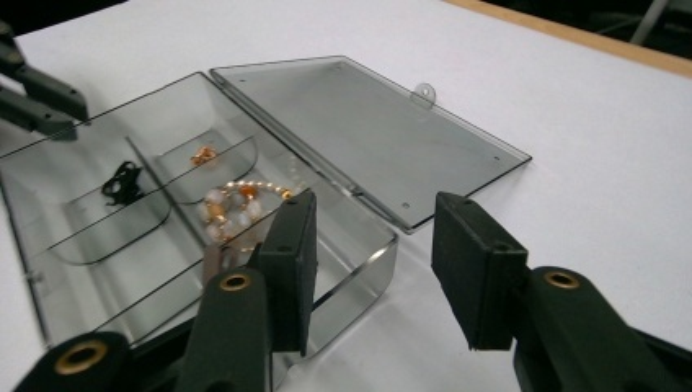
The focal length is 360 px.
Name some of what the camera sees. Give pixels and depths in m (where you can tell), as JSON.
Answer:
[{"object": "open lid", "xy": [368, 131], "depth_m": 0.254}, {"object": "bead bracelet", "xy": [237, 204]}]

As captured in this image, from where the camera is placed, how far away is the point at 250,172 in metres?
0.230

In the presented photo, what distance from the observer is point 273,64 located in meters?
0.319

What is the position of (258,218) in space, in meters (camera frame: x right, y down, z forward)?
(-0.049, 0.013, 0.201)

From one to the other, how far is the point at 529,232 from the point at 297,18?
31.8cm

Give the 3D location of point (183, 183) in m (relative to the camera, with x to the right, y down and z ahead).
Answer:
(-0.092, -0.007, 0.201)

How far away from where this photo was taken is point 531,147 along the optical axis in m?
0.235

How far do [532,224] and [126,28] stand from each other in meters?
0.437

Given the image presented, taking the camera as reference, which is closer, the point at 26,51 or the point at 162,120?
the point at 162,120

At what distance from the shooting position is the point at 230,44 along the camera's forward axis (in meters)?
0.348

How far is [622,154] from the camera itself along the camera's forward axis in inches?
8.95

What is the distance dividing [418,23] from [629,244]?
0.274 meters

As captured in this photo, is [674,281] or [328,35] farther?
[328,35]

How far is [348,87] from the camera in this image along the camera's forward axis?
0.291 m

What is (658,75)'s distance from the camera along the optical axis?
0.917 ft

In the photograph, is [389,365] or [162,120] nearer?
[389,365]

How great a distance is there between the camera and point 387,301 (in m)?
0.173

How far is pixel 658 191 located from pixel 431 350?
16.9 cm
